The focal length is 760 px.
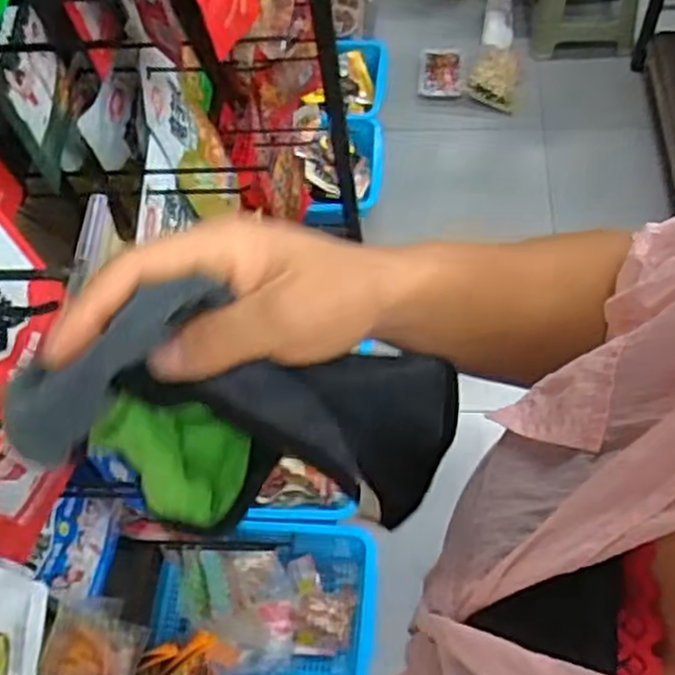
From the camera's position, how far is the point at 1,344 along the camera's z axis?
0.482 metres

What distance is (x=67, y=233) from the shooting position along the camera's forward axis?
95.1cm

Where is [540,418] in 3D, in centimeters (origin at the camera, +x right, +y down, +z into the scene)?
(8.0, 3.2, 29.7)

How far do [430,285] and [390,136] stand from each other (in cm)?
148.9

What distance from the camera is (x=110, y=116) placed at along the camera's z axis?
3.016ft

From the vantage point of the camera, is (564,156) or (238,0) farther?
(564,156)

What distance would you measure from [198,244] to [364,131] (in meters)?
1.380

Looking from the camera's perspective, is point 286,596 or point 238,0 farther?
point 286,596

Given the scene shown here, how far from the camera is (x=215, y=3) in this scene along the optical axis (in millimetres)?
772

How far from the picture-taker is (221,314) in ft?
0.992

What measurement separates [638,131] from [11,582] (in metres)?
1.737

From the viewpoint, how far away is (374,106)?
1651mm

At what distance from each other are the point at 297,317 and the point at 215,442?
75mm

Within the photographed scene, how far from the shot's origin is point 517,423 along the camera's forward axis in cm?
30.6

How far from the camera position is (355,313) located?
32.3cm

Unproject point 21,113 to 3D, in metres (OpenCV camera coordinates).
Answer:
(-0.278, -0.198, 0.692)

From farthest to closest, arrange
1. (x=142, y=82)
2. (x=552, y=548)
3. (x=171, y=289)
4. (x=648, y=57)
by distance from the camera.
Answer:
1. (x=648, y=57)
2. (x=142, y=82)
3. (x=171, y=289)
4. (x=552, y=548)

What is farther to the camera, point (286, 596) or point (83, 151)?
point (286, 596)

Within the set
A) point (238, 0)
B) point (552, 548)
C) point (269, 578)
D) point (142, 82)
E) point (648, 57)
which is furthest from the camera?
point (648, 57)

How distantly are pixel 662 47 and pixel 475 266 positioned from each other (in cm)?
166.1

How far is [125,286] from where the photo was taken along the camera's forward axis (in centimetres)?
28.9

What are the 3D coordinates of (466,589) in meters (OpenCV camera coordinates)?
(0.050, 0.096, 0.291)

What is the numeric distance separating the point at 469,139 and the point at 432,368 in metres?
1.569
